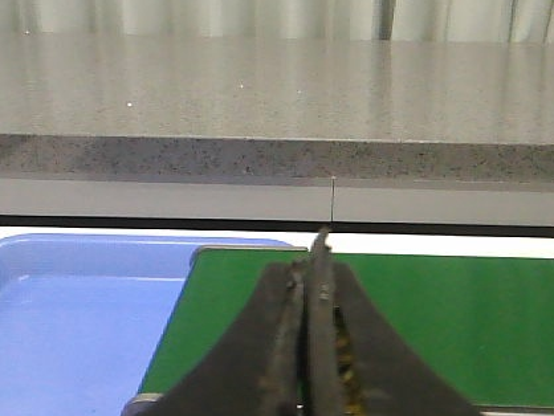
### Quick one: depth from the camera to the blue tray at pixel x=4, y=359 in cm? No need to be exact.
45 cm

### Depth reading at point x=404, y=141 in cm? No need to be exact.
59 cm

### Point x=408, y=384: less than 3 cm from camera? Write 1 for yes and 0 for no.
0

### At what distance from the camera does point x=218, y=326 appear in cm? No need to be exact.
37 cm

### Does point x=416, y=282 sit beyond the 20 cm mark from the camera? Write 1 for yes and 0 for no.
1

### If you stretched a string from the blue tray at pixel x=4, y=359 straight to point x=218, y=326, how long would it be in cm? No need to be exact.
17 cm

